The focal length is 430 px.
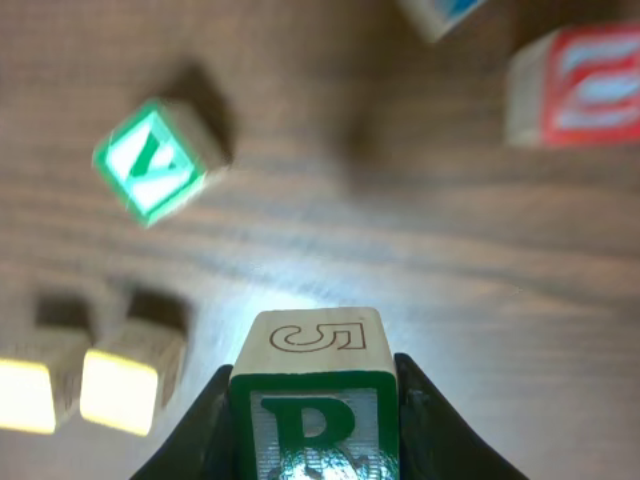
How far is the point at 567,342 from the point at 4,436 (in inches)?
10.68

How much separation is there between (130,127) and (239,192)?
0.157ft

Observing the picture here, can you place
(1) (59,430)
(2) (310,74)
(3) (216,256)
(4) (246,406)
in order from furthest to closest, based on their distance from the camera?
(1) (59,430)
(3) (216,256)
(2) (310,74)
(4) (246,406)

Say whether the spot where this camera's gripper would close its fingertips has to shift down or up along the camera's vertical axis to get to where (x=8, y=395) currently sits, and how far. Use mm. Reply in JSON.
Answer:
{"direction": "down", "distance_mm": 29}

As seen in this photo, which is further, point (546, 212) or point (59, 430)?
point (59, 430)

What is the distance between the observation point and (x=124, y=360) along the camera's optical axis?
0.162 meters

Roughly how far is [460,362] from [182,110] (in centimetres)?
14.8

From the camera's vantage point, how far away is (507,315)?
17.4 cm

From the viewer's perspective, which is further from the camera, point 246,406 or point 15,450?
point 15,450

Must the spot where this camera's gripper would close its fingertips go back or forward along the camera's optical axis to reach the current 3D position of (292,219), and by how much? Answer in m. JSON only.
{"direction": "forward", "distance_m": 0.077}

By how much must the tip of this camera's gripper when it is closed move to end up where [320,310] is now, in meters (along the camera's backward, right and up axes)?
(-0.010, 0.004, 0.018)

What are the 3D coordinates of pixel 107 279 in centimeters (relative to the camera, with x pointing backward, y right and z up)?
(-18.6, -9.4, -1.7)

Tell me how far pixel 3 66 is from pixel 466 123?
0.597ft

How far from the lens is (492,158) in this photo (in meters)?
0.159

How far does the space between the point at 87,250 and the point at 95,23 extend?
0.092 meters

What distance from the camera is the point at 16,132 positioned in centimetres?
17.3

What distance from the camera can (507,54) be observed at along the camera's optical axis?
0.493ft

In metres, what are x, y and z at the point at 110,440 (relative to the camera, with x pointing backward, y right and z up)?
(-0.209, -0.104, -0.099)

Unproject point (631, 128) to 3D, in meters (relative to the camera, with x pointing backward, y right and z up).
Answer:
(-0.125, 0.088, 0.032)

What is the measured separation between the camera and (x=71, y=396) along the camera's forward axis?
0.591 feet

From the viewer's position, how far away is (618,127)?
125 millimetres

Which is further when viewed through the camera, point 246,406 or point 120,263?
point 120,263

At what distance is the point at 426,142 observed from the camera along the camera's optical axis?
0.160 metres

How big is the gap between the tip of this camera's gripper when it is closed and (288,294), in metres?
0.087

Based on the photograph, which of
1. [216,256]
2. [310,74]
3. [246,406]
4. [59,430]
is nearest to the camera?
[246,406]

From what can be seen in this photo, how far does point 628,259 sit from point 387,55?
117 mm

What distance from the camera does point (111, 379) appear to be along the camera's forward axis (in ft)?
0.536
